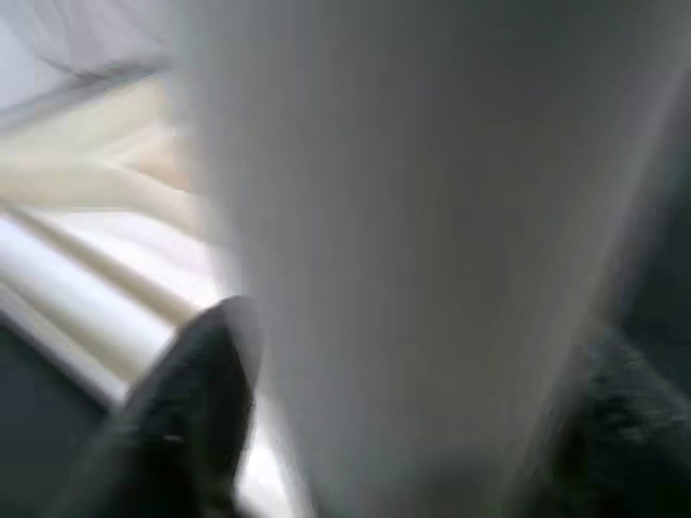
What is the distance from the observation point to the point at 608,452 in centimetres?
6.1

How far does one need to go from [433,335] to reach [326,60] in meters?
0.03

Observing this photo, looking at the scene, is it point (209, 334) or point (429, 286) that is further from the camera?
point (209, 334)

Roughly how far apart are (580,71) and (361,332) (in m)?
0.04

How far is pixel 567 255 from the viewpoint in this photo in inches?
2.01

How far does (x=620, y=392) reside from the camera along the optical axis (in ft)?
0.20

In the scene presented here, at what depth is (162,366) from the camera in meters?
0.07

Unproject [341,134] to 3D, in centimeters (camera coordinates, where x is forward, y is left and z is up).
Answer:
(4.6, 0.0, 1.3)

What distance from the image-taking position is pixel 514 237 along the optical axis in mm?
49

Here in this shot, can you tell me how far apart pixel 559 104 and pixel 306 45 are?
0.085ft

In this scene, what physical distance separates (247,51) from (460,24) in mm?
22

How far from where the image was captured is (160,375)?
6.7cm

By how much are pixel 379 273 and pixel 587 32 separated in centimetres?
3.2

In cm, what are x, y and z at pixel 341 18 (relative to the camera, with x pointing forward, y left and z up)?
(4.2, 0.0, 2.3)

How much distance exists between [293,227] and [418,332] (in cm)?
2.0

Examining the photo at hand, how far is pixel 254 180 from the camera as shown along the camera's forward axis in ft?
0.17

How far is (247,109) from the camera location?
0.05 m

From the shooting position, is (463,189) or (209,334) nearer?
(463,189)

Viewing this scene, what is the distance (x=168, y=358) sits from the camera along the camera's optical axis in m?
0.07

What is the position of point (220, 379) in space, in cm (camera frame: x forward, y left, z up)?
(7.2, 2.0, -2.0)
